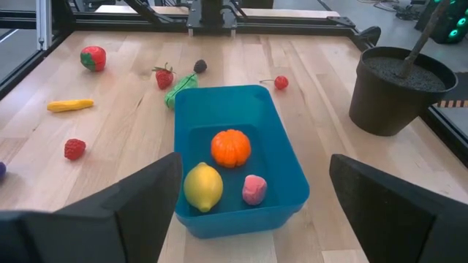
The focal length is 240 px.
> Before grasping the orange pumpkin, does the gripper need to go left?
Yes.
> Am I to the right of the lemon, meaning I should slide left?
Yes.
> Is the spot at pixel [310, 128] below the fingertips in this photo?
No.
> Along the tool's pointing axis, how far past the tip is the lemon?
Roughly 12.2 centimeters ahead of the tips.
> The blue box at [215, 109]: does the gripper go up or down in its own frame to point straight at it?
Move down.
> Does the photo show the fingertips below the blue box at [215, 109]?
Yes.
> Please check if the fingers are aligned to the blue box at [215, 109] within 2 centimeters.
No.
